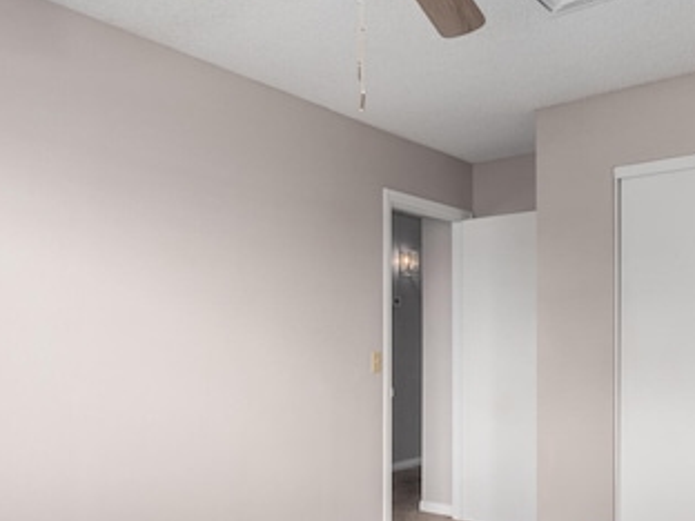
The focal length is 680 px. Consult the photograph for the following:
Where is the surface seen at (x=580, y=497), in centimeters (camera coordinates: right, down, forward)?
(121, 123, 332)

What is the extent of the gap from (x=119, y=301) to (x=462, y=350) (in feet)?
8.19

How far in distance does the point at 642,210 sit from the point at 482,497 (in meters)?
2.20

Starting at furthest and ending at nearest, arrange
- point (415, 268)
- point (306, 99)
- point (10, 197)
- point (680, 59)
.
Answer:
point (415, 268) > point (306, 99) > point (680, 59) > point (10, 197)

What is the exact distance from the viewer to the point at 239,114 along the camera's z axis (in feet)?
11.0

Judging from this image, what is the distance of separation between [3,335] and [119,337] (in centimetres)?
43

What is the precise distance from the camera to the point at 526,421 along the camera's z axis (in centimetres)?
424

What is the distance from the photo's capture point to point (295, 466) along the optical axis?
3.42 meters

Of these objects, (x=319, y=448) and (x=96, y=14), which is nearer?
(x=96, y=14)

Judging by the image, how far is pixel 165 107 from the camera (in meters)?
3.08

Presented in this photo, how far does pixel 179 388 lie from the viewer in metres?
2.98

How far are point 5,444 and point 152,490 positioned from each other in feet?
2.06

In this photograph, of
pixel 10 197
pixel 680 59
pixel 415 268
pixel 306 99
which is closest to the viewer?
pixel 10 197

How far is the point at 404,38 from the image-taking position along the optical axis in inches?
116

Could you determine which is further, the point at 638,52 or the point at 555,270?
the point at 555,270

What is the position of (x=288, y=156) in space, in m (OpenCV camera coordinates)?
(-0.29, -0.51, 3.57)

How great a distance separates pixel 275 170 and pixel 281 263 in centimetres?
46

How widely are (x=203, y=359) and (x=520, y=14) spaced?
196cm

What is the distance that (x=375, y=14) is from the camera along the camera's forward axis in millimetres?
2723

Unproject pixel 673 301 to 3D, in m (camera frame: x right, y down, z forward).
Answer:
(1.57, 0.20, 3.13)

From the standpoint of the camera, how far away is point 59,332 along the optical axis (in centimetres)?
265

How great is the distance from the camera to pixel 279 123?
11.6 feet
